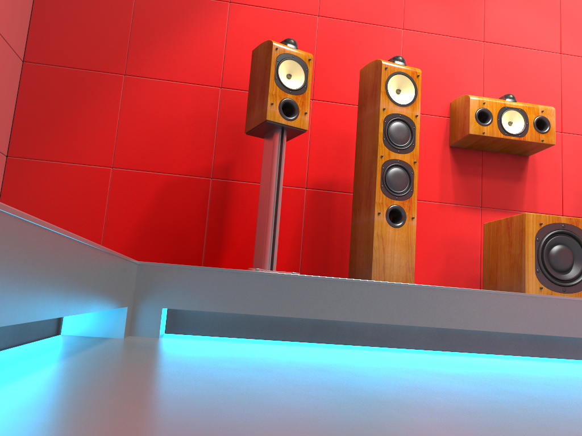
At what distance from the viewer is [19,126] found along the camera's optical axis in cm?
251

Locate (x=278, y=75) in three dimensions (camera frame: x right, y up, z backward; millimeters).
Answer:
(-54, 606, -2144)

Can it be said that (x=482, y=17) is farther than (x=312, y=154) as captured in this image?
Yes

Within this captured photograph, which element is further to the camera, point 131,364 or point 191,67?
point 191,67

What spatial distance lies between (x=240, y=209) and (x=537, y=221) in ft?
4.60

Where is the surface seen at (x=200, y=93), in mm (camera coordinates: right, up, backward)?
(-478, 659, -2676)

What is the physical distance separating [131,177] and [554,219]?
200 centimetres

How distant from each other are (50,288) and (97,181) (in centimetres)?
181

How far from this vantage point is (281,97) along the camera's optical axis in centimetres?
215

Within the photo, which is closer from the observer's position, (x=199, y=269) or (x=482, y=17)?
(x=199, y=269)

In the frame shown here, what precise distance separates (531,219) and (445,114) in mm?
925

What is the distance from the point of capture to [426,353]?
1876 mm

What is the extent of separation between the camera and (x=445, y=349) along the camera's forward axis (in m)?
2.06

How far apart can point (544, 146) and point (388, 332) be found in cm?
147

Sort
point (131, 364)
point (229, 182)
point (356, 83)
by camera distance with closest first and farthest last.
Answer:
point (131, 364), point (229, 182), point (356, 83)

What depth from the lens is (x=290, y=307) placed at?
179 centimetres

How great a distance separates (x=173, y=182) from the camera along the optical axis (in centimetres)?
258

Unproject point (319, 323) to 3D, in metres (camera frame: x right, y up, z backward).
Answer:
(0.11, -0.42, -2.00)

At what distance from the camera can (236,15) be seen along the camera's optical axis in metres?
2.77

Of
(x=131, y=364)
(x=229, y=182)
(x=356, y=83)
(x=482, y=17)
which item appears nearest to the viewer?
(x=131, y=364)

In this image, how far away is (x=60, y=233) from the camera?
0.85 metres

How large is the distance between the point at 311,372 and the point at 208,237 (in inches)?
59.3

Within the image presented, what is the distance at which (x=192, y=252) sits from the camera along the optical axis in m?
2.55
